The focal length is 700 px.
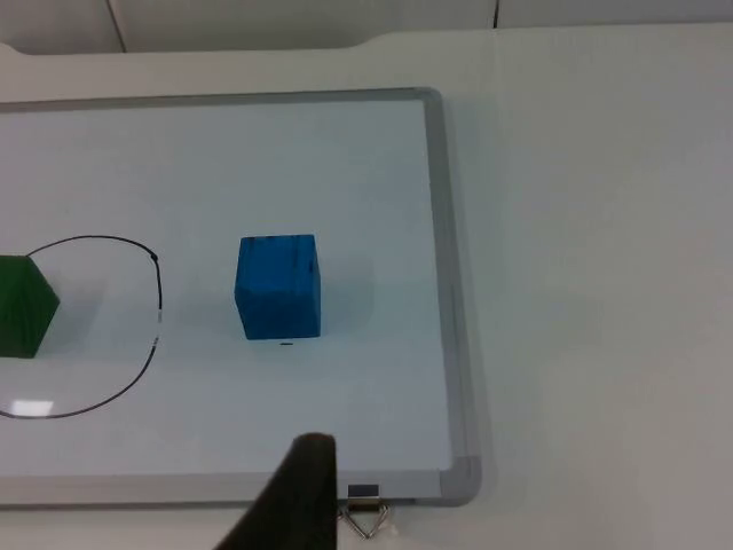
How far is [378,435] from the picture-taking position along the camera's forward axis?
41.4 cm

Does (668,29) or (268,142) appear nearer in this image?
(268,142)

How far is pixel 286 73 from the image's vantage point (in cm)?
67.1

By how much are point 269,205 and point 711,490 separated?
1.174 feet

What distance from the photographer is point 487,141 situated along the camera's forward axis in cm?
59.0

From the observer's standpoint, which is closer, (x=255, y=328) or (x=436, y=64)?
(x=255, y=328)

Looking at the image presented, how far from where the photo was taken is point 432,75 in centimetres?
65.5

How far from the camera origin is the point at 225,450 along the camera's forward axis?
41.5 centimetres

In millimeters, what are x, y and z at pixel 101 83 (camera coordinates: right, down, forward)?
(-254, -205, 679)

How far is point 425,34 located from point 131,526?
531 millimetres

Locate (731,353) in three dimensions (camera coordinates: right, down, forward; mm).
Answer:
(230, 37, 443)

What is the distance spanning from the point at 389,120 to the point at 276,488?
21.33 inches

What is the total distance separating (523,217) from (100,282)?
1.038 feet

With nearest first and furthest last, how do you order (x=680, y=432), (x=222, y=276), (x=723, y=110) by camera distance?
1. (x=680, y=432)
2. (x=222, y=276)
3. (x=723, y=110)

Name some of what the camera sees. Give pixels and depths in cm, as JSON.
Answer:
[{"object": "metal clip", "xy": [364, 521], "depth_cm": 38.7}, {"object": "green cube", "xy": [23, 307], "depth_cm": 44.9}, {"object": "blue cube", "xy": [277, 288], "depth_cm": 42.4}]

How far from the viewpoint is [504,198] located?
21.44 inches

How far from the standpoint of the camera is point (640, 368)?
0.440m

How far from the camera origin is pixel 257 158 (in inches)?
23.04
